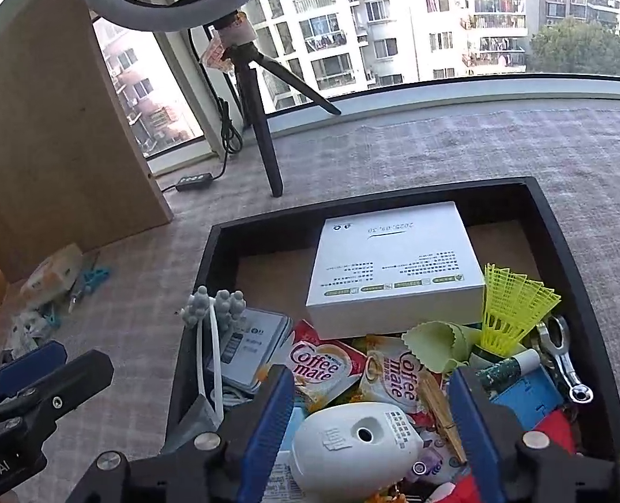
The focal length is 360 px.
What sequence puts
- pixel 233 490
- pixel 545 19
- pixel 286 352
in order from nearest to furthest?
pixel 233 490, pixel 286 352, pixel 545 19

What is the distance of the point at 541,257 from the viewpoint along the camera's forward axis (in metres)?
0.26

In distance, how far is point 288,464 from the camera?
0.18m

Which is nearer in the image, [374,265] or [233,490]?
[233,490]

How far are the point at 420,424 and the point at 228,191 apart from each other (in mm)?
384

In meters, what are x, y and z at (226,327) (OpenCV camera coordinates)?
(-0.073, 0.063, 0.295)

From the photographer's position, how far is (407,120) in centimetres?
46.1

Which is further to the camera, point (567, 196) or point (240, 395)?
point (567, 196)

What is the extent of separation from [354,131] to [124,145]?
0.31m

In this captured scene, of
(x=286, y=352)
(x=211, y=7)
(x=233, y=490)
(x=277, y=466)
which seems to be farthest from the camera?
(x=211, y=7)

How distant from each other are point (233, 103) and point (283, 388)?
496 millimetres

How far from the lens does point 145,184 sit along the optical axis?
0.44 meters

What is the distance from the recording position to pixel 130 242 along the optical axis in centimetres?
49.0

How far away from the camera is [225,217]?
17.46 inches

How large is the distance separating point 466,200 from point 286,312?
19.3 cm

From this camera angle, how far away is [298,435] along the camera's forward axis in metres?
0.17

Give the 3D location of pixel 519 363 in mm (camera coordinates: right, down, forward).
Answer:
(135, 72, 194)

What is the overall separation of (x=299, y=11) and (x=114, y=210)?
38.3 cm

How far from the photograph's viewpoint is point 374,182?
0.40m

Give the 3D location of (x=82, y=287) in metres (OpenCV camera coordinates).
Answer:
(-0.349, 0.045, 0.460)

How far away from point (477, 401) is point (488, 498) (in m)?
0.03

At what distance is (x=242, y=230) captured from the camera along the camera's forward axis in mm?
355

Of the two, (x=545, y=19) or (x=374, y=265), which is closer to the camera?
(x=374, y=265)
